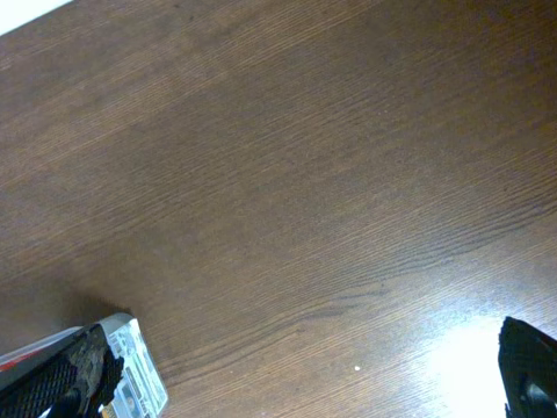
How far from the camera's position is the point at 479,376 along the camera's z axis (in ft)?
1.259

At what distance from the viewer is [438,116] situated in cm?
38.5

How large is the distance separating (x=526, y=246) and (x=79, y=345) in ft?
1.391

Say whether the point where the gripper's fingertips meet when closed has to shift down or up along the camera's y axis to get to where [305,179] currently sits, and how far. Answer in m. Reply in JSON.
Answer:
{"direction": "up", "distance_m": 0.065}

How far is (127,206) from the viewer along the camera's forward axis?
40.1cm

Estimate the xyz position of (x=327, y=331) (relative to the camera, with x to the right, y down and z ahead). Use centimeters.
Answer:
(5.2, 12.7, 39.1)

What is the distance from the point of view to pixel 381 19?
0.389m

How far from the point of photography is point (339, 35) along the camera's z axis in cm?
39.1

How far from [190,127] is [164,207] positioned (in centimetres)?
8.9

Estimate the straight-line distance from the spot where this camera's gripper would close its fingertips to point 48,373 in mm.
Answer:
52

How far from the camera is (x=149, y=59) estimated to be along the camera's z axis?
0.401 meters

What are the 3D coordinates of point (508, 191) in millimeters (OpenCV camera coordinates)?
(239, -19, 381)

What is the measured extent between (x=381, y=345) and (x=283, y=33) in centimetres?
34.2

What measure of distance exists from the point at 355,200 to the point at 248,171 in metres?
0.115

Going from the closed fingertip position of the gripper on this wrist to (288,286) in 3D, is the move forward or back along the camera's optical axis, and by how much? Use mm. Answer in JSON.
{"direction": "forward", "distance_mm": 298}

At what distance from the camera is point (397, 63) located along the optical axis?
0.388m

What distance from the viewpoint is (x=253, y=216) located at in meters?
0.394

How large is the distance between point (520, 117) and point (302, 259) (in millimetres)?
270

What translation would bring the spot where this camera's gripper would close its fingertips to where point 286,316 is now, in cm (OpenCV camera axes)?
(0.6, 7.7, 29.8)

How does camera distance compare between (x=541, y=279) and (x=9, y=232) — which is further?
(x=9, y=232)

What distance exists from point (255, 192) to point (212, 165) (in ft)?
0.174

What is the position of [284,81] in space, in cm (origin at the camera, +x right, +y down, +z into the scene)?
(0.7, -13.3, 39.3)

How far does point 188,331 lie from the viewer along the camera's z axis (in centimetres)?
39.8
